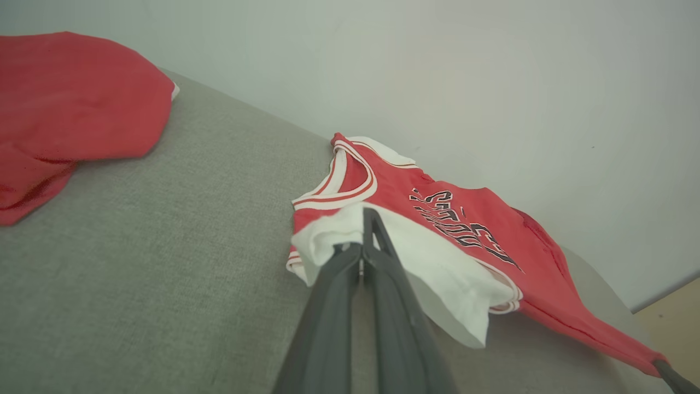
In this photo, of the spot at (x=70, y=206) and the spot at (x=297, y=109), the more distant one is the spot at (x=297, y=109).
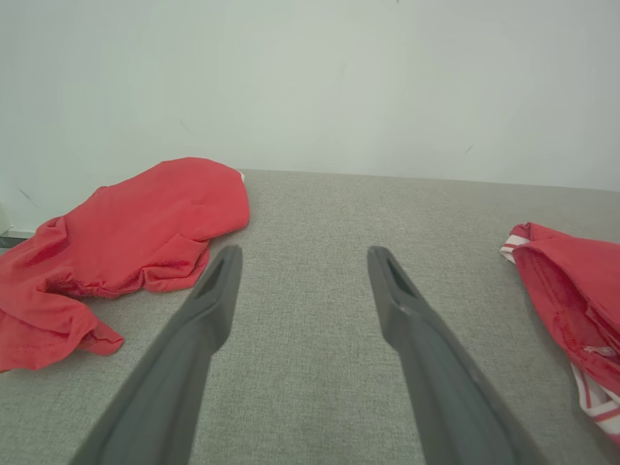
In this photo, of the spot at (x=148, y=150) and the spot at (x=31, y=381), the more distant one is the spot at (x=148, y=150).
